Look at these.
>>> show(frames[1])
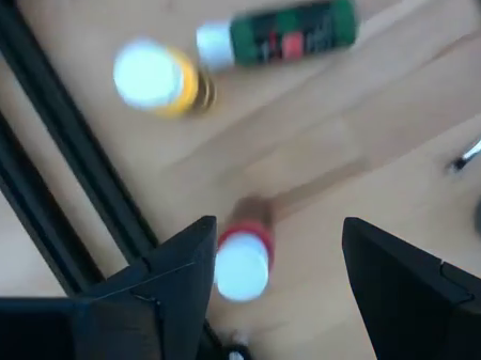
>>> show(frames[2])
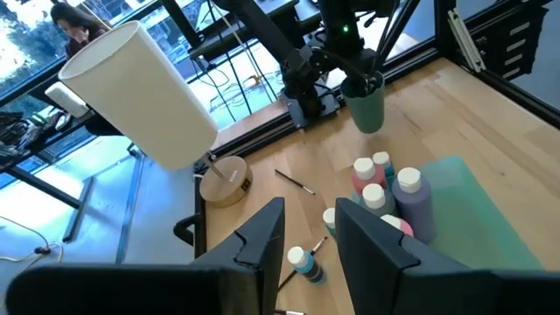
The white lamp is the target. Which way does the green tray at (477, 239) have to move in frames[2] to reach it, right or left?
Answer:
Left.
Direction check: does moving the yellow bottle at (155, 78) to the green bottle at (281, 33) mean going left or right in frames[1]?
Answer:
Right.
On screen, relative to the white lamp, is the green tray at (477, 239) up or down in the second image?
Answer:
Down.
